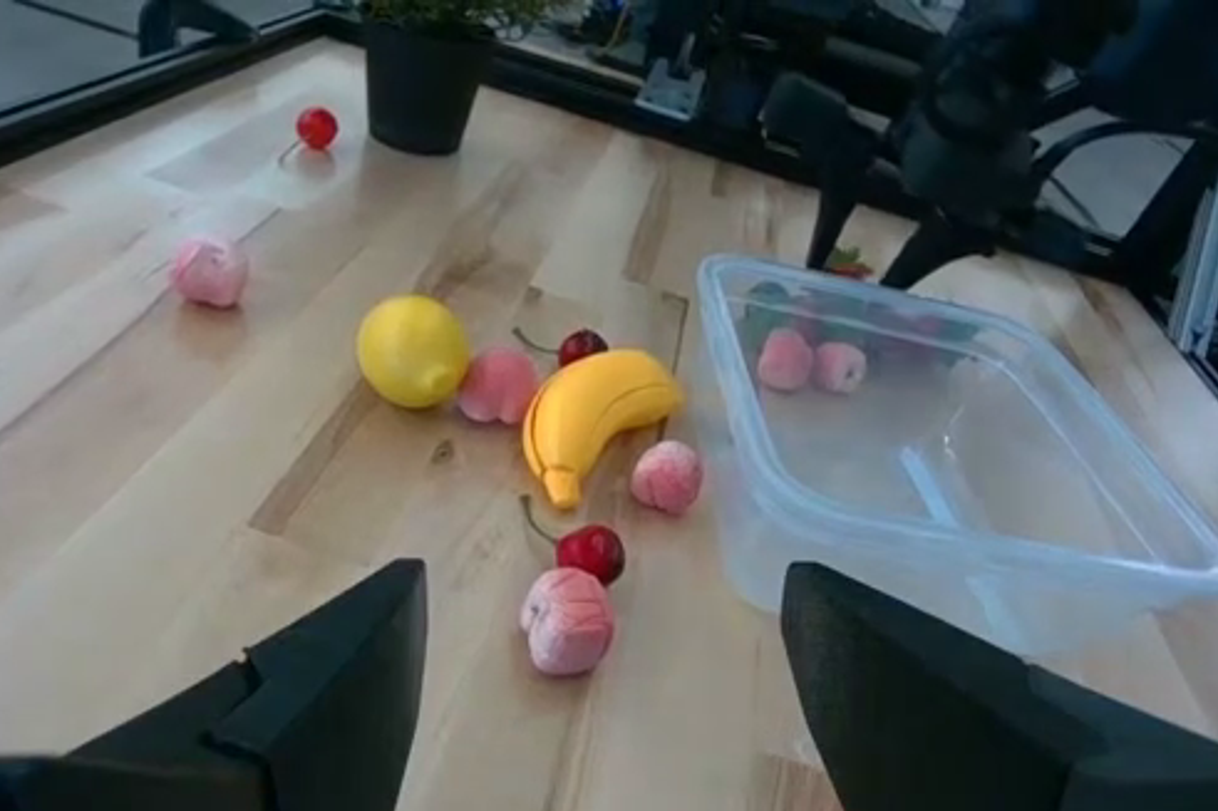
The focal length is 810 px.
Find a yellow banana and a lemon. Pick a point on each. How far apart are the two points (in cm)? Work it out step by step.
Yellow banana: at (594, 415), depth ~ 38.4 cm
Lemon: at (410, 353), depth ~ 38.1 cm
Gap across the image ~ 9.2 cm
Depth gap = 38.4 - 38.1 = 0.3 cm
Straight-line distance = sqrt(gap across the image**2 + depth gap**2) = sqrt(9.2**2 + 0.3**2) = 9.2 cm
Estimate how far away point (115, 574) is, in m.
0.293
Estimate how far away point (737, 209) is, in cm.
67.7
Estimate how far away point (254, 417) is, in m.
0.372
